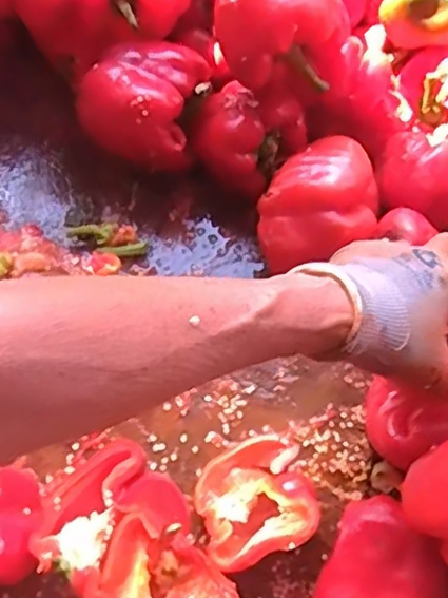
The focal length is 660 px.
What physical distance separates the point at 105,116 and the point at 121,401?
32.1cm

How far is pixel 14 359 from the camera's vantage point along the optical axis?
9.49 inches

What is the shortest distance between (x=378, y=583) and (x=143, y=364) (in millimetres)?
243

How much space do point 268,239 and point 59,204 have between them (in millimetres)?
203

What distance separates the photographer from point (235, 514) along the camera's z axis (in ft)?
1.52

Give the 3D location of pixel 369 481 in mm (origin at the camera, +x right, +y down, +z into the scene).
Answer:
(111, 140, 498)

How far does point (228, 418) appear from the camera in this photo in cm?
52.1

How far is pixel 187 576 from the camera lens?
43.7cm

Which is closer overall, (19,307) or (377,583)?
(19,307)

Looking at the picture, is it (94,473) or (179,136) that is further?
(179,136)

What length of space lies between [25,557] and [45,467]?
0.08 meters

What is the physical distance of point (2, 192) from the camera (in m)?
0.61

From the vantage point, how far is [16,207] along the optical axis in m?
0.60

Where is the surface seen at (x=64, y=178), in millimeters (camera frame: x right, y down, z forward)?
(-145, -110, 617)

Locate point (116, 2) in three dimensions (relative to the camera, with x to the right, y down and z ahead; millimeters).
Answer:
(-87, -241, 554)

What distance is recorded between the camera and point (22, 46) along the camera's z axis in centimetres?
64.5

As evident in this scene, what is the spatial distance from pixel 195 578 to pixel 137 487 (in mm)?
72

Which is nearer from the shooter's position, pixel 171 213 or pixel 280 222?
pixel 280 222

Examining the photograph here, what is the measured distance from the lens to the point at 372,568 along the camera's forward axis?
41.4 centimetres

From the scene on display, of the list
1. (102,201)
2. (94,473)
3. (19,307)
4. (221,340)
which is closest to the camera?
(19,307)

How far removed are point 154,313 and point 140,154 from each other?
30.8cm

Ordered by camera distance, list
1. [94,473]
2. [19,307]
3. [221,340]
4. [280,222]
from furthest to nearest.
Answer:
[280,222] > [94,473] > [221,340] > [19,307]

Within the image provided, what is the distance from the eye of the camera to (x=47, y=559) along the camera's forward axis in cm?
44.3
